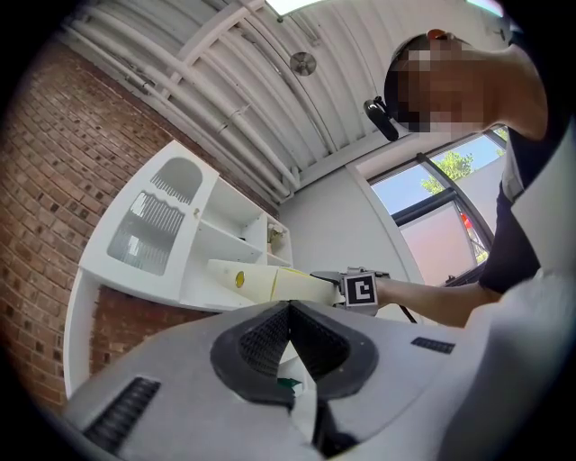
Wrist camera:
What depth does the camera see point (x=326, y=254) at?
1.28 meters
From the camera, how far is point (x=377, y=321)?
0.06 meters
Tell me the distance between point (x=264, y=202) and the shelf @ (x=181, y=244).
1.41 meters
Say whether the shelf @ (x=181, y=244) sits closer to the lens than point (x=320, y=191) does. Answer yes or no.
yes
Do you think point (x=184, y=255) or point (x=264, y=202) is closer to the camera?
point (x=184, y=255)
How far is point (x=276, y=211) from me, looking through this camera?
1.95 meters
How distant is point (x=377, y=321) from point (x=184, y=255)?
0.55 meters
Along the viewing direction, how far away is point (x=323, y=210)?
1.54 meters
